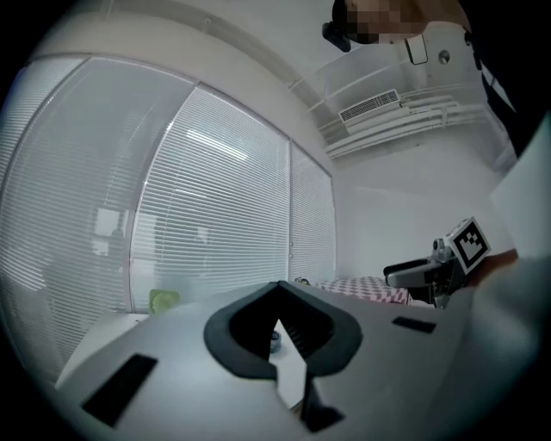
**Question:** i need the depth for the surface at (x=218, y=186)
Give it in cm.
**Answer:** The camera is 69.6cm from the surface at (x=218, y=186).

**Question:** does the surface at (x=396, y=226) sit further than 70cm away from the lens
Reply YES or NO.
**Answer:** YES.

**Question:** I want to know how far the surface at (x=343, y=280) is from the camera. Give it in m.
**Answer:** It's roughly 1.423m from the lens.

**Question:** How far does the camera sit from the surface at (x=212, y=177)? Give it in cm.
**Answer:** About 67.4cm.

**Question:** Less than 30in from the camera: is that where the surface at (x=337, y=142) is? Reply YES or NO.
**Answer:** NO.

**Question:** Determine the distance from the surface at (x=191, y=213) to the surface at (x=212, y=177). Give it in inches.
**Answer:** Close to 9.3in.

